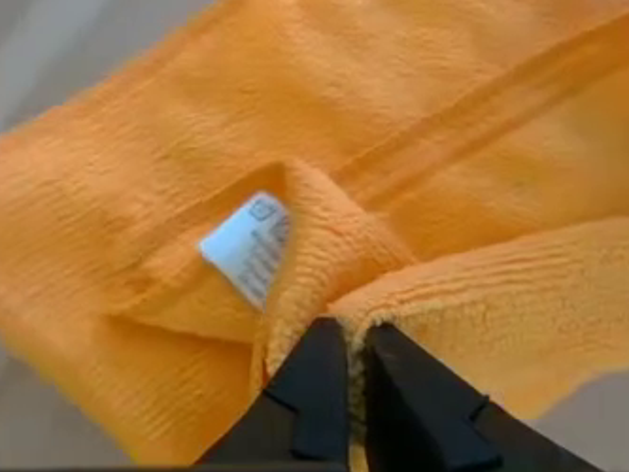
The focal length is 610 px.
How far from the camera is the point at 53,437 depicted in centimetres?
14.2

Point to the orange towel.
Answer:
(312, 291)

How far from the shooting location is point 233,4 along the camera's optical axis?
0.16m

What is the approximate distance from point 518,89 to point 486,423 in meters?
0.12

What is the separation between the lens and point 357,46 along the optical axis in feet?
0.53

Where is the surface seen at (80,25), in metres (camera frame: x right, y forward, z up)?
(-0.059, 0.152, 0.053)

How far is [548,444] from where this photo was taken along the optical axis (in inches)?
2.52

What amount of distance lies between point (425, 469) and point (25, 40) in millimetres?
138

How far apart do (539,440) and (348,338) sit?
1.48 inches

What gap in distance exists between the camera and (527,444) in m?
0.07

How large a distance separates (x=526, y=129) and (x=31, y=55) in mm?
127

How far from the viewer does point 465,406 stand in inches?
2.88

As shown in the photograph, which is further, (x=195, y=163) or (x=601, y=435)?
(x=601, y=435)

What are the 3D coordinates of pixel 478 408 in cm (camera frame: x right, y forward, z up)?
(1.9, 7.3, -2.1)

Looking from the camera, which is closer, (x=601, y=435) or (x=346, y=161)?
(x=346, y=161)

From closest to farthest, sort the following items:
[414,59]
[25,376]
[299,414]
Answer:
[299,414] < [25,376] < [414,59]

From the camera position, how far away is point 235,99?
15.2 cm

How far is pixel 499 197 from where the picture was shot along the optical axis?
0.15 m
